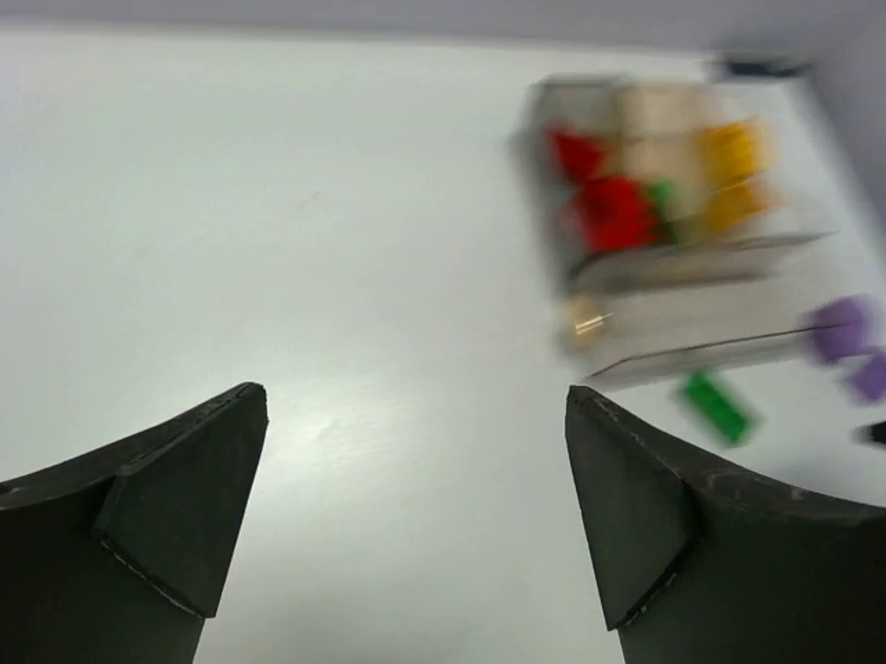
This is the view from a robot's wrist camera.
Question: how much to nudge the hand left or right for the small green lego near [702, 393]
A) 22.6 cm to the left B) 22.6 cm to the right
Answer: B

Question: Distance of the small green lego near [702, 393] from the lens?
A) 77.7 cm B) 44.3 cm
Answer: B

